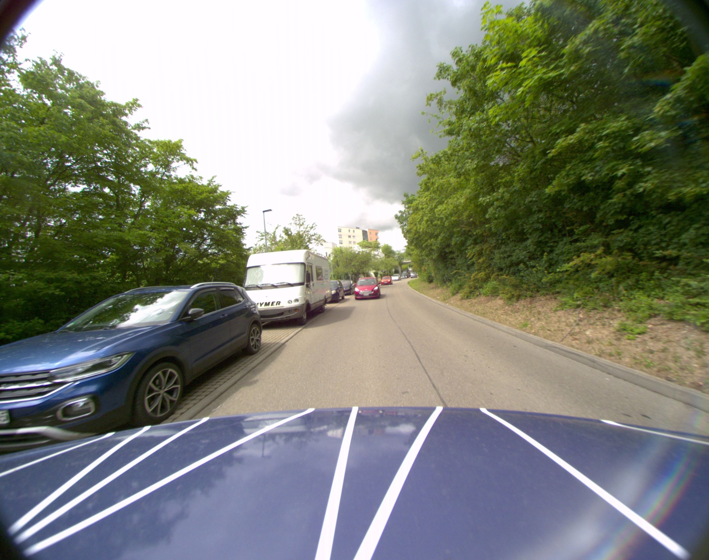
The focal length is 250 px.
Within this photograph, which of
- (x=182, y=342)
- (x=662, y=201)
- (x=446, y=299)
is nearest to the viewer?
(x=182, y=342)

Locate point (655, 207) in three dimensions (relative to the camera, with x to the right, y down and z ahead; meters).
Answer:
(4.34, -1.09, 3.61)

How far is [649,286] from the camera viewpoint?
14.4 feet

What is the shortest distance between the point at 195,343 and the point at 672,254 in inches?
293

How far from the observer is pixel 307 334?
7.87 metres

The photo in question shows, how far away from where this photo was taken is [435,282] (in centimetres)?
2086

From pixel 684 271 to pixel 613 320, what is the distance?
1.19 m

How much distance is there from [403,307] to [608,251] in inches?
339

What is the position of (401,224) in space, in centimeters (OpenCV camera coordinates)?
(328, -420, 1788)

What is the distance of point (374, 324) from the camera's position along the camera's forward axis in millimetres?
9030

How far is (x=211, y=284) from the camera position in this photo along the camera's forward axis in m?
12.4

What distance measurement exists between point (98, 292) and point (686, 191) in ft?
40.8

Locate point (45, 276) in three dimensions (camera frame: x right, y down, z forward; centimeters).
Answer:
(-752, -15, 603)

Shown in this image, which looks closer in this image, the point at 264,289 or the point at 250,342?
the point at 250,342

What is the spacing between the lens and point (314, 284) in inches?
390

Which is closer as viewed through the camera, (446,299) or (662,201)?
(662,201)

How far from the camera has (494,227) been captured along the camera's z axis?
7453 mm

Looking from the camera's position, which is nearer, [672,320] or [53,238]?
[672,320]

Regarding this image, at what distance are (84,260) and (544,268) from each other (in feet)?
39.7

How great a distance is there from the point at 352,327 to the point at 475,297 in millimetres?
5541

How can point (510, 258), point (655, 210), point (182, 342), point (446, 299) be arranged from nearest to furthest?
point (182, 342)
point (655, 210)
point (510, 258)
point (446, 299)

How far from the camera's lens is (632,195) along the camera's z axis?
4233mm

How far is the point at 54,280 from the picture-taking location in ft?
19.3
